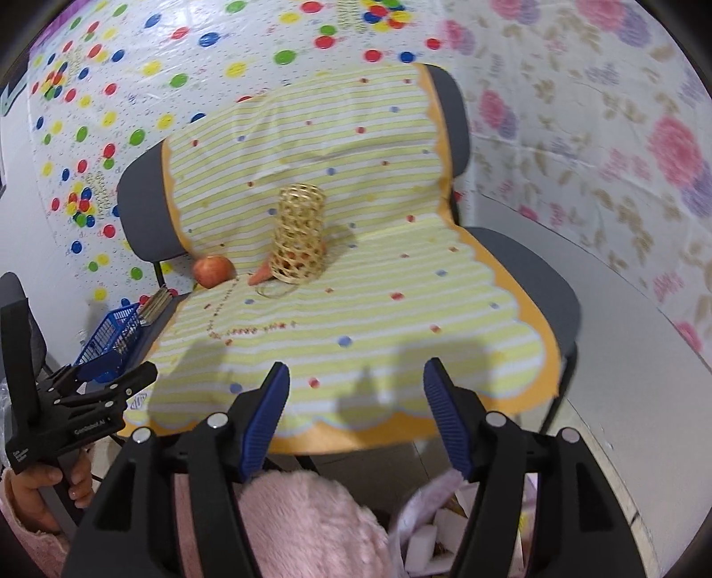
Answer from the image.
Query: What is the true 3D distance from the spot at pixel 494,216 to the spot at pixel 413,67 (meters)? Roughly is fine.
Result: Close to 0.50m.
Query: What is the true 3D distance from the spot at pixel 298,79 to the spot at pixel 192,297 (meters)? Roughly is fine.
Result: Close to 0.57m.
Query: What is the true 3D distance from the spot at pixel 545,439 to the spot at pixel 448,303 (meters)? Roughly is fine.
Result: Close to 0.26m.
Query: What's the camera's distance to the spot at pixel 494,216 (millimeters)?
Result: The spot at pixel 494,216 sits about 717mm away.
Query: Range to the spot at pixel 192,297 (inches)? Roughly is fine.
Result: The depth is 20in.
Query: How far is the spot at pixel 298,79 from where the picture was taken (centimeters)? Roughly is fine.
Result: I'd say 49cm.
